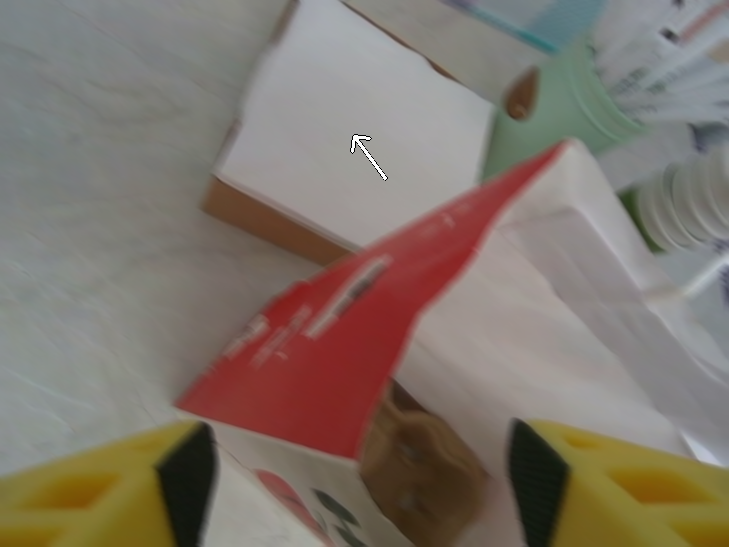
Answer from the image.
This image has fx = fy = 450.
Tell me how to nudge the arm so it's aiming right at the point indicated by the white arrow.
Left 3 millimeters, up 16 millimeters
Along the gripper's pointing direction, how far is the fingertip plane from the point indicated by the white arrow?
Approximately 289 millimeters
